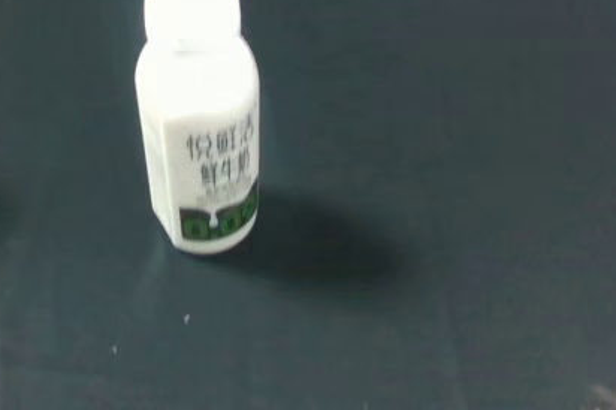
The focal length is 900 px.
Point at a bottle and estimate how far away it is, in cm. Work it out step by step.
Position in the image: (199, 86)
Endpoints: (140, 110), (258, 107)
Size in the image = √((258 − 140)² + (110 − 107)²) = 118 px
True size ≈ 5.5 cm
Depth = focal length × true size / size in the image = 900 × 5.5 / 118 = 41.9 cm
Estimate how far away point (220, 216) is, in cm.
46.4
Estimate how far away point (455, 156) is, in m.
0.53
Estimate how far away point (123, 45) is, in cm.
60.7
